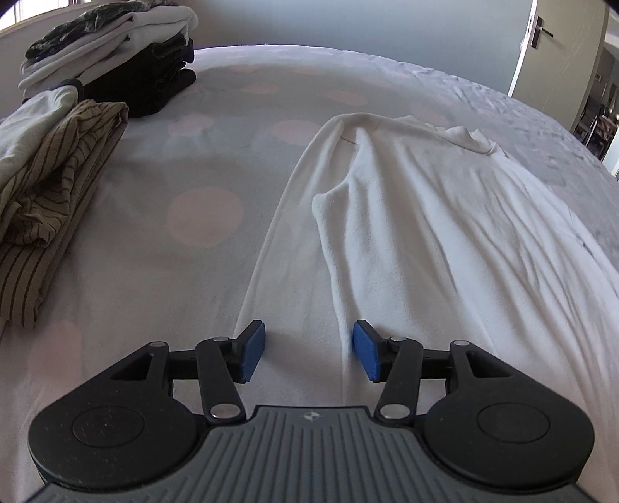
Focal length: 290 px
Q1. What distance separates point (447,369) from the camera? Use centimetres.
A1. 8.9 centimetres

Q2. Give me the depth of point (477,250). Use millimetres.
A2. 229 millimetres

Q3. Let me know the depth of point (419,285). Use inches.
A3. 7.9 inches

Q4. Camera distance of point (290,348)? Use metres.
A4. 0.166 metres

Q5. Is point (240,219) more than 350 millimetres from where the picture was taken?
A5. no

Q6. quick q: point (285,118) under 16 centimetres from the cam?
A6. no

